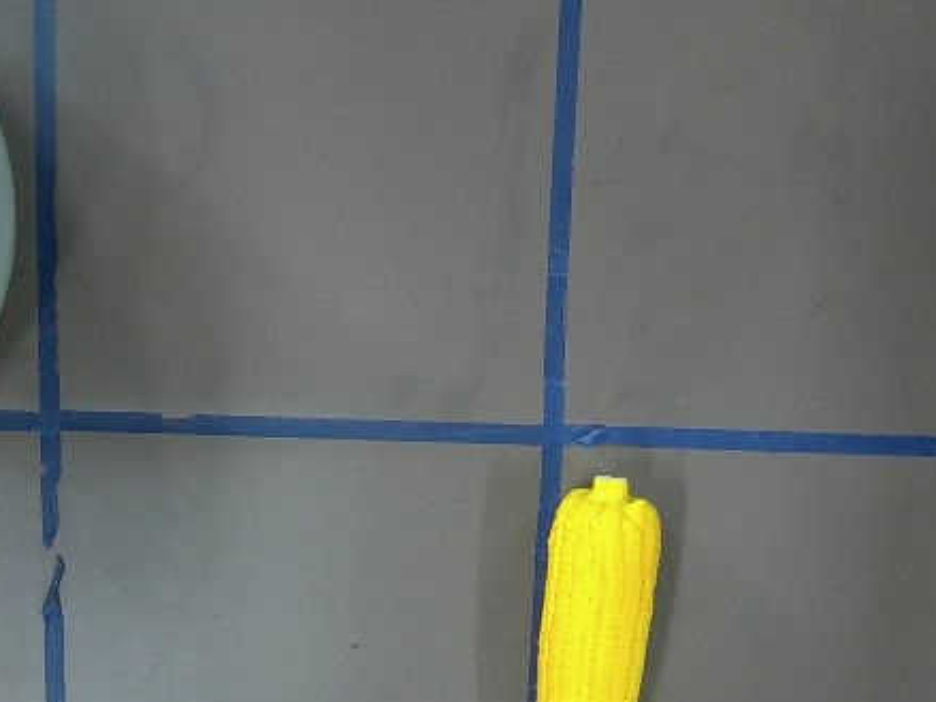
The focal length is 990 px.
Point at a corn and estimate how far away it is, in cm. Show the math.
Position in the image: (598, 662)
Endpoints: (539, 662), (645, 674)
Size in pixels = √((645 - 539)² + (674 - 662)²) = 107 px
True size ≈ 4.8 cm
Distance = focal length × true size / size in pixels = 990 × 4.8 / 107 = 44.4 cm
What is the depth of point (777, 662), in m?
0.488
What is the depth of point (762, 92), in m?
0.447
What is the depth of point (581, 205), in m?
0.456
